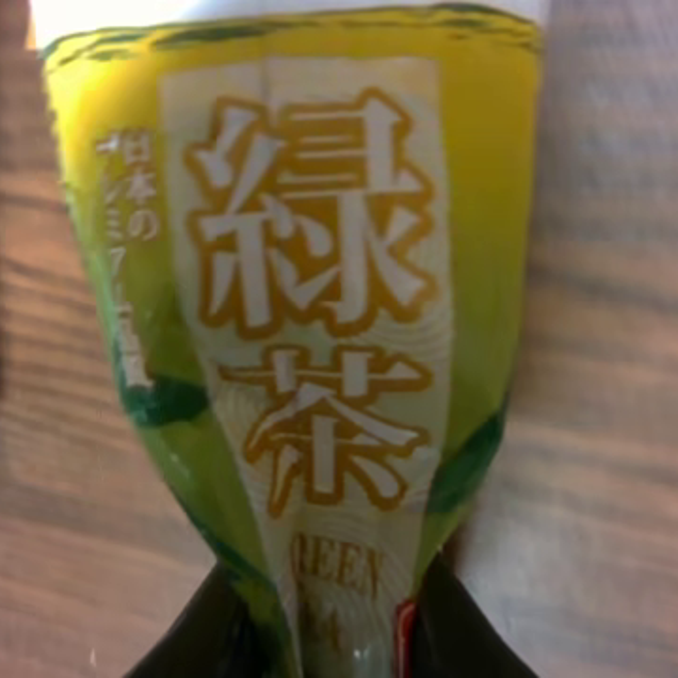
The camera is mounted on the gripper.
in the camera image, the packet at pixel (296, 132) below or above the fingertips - above
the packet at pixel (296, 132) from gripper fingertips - 64 mm
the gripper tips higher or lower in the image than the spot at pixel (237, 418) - lower
